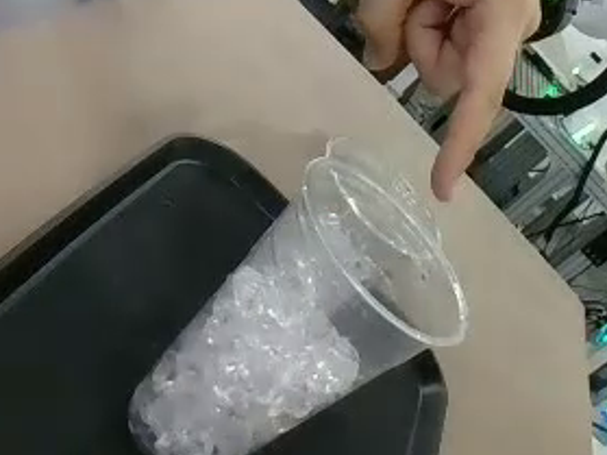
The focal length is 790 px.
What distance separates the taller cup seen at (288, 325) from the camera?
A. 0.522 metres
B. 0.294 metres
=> B
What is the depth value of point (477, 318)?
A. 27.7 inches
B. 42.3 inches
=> A
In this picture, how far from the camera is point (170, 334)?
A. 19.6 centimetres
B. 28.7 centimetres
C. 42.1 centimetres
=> C
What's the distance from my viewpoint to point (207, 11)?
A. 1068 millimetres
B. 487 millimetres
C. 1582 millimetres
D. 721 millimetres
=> D
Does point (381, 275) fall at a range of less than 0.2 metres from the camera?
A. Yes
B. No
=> B
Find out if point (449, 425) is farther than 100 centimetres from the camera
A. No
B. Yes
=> A
